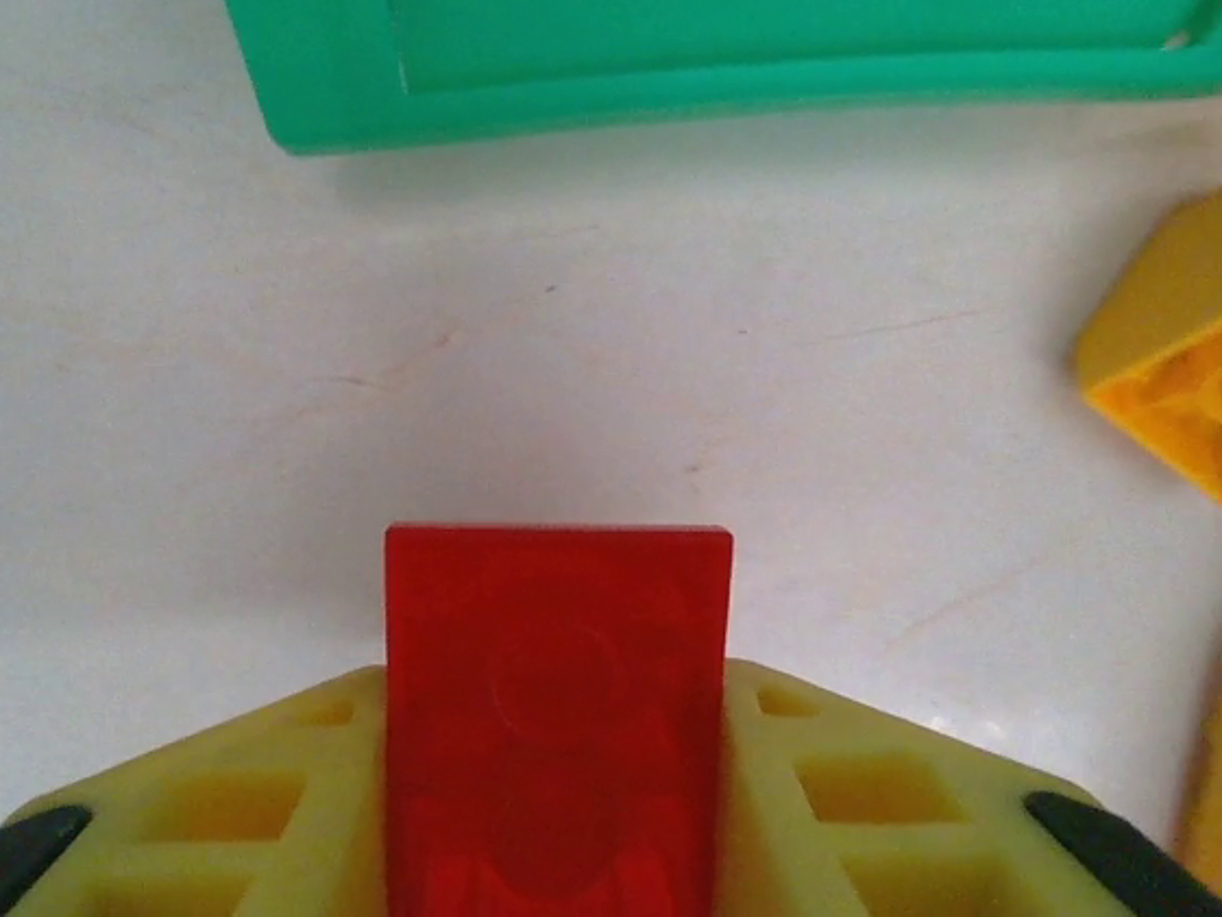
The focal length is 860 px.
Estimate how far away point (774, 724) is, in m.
0.075
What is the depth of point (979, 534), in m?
0.136
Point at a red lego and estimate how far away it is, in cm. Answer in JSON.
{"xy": [554, 654], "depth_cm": 7.9}
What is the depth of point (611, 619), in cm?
7.9
